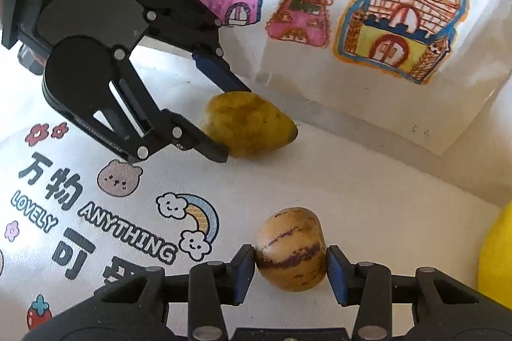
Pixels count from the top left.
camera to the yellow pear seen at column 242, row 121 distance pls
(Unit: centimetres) About 19.4 centimetres.
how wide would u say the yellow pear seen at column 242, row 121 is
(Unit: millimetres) About 64 millimetres.
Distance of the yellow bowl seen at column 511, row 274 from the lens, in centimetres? About 14.1 centimetres.
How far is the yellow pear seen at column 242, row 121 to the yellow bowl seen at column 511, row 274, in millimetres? About 220 millimetres.
